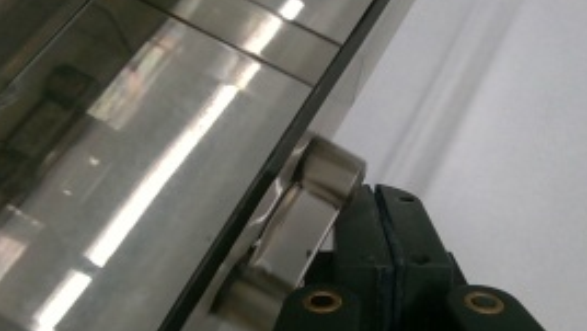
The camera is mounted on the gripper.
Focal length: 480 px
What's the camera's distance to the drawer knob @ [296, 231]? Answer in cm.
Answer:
approximately 9.1 cm
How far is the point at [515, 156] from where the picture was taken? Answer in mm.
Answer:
approximately 138 mm
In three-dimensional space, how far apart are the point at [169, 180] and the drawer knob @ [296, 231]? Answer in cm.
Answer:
approximately 5.3 cm
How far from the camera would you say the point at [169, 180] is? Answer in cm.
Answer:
approximately 13.1 cm
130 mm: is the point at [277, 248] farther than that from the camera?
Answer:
no
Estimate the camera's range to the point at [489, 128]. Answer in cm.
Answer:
approximately 14.3 cm
